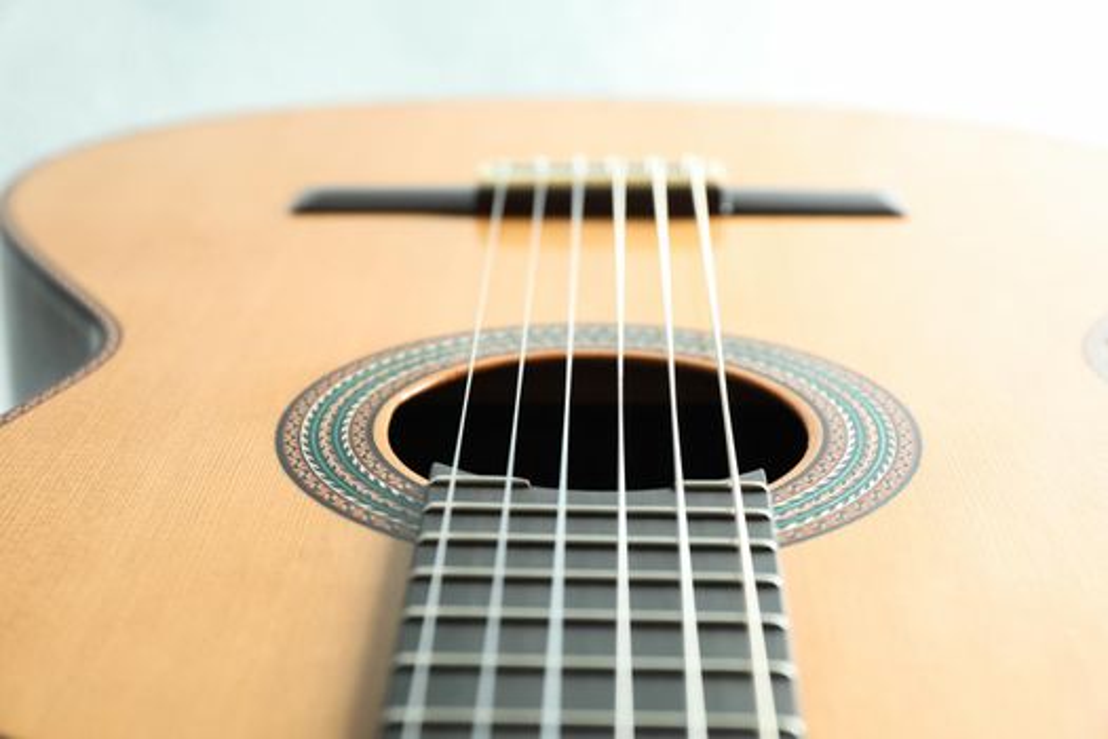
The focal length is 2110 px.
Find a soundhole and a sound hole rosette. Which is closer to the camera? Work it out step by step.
Soundhole: at (600, 423), depth ≈ 45.5 cm
Sound hole rosette: at (803, 497), depth ≈ 37.6 cm
Depths: 37.6 < 45.5
Closer to the camera: sound hole rosette
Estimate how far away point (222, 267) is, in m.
0.49
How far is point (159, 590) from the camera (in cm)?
35.2
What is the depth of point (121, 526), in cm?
37.0
